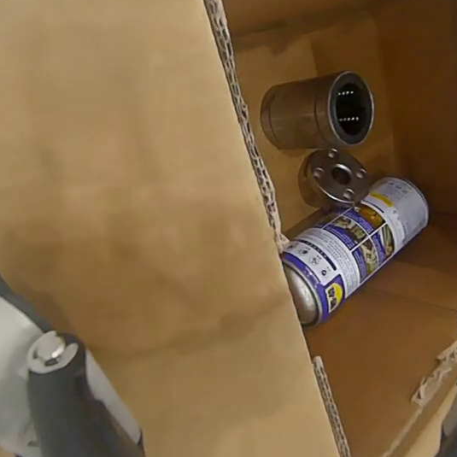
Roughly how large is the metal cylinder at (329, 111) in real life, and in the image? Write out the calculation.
Physical size ≈ 8.4 cm
Opposite edges: (261, 126), (372, 103)
Apparent size = sqrt((372 - 261)^2 + (126 - 103)^2) = 113 px
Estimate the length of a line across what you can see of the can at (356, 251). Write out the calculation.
Physical size ≈ 5.5 cm
Opposite edges: (326, 219), (374, 271)
Apparent size = sqrt((374 - 326)^2 + (271 - 219)^2) = 71 px
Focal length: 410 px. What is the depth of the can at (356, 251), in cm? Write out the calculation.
Distance = focal length * physical size / apparent size = 410 * 5.5 / 71 = 31.8 cm
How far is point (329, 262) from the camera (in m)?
0.294
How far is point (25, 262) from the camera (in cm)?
11.1
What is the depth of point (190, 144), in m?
0.113
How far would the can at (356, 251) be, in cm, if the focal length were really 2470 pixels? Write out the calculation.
Distance = focal length * physical size / apparent size = 2470 * 5.5 / 71 = 191.3 cm
